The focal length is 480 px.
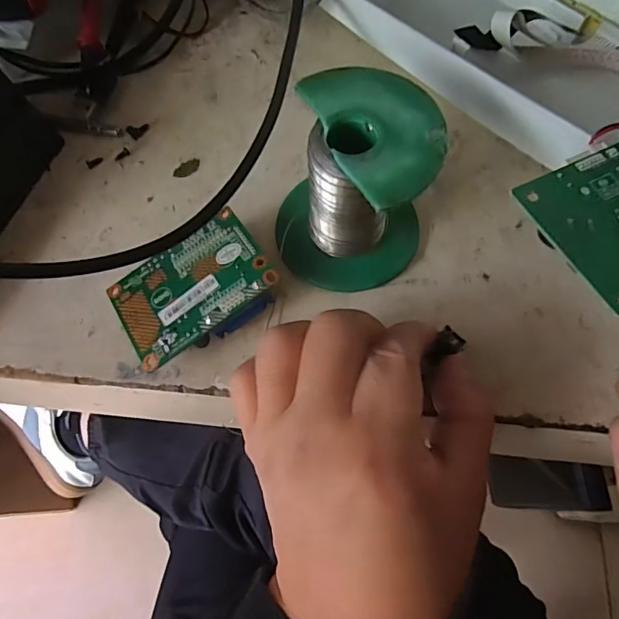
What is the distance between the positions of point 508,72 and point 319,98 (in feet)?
0.402

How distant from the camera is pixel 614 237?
160mm

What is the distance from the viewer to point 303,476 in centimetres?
15.7

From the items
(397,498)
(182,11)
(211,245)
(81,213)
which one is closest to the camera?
(397,498)

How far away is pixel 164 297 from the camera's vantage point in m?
0.219

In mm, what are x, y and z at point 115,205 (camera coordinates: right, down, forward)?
(-102, -54, 251)

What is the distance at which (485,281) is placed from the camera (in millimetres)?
228

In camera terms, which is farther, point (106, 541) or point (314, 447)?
point (106, 541)

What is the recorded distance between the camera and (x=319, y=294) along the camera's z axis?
0.229 meters

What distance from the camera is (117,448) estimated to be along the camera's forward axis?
49.1 cm

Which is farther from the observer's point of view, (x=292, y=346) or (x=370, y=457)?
(x=292, y=346)

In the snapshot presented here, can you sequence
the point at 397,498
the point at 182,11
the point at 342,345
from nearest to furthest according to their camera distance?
the point at 397,498 < the point at 342,345 < the point at 182,11

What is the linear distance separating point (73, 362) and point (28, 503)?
703mm

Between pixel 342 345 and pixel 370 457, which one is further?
pixel 342 345

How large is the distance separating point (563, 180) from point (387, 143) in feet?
0.208

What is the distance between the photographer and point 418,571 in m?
0.153

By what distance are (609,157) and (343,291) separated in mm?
117

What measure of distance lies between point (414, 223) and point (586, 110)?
0.111m

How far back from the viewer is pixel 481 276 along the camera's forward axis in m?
0.229

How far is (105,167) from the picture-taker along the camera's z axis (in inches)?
10.22

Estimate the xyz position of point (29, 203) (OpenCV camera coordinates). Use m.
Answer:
(-0.148, -0.056, 0.254)

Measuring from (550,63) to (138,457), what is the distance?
44.7 centimetres

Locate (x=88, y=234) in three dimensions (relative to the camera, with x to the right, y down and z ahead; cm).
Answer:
(-11.3, -3.8, 24.5)
